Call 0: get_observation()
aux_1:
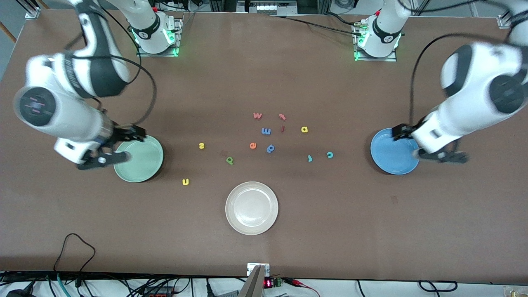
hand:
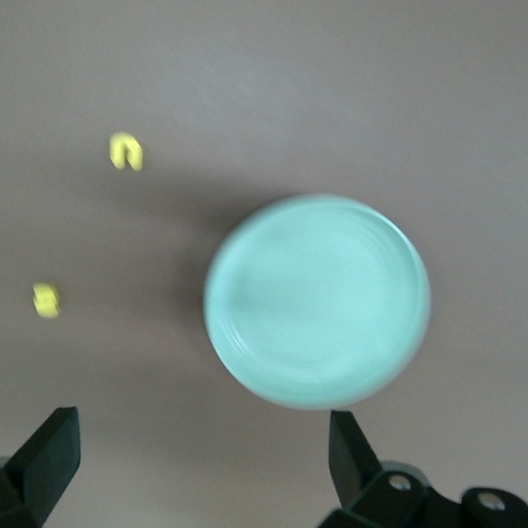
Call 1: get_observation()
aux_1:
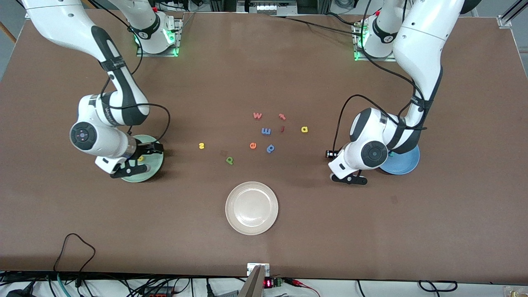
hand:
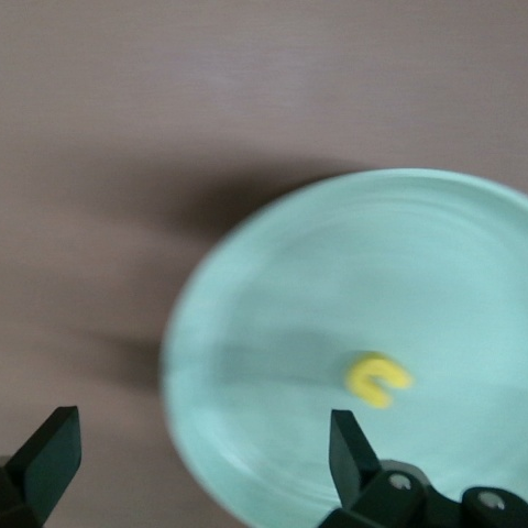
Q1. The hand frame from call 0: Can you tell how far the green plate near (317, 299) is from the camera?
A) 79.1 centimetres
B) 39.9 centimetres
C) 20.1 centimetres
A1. B

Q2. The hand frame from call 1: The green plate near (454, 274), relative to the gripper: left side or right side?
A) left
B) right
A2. B

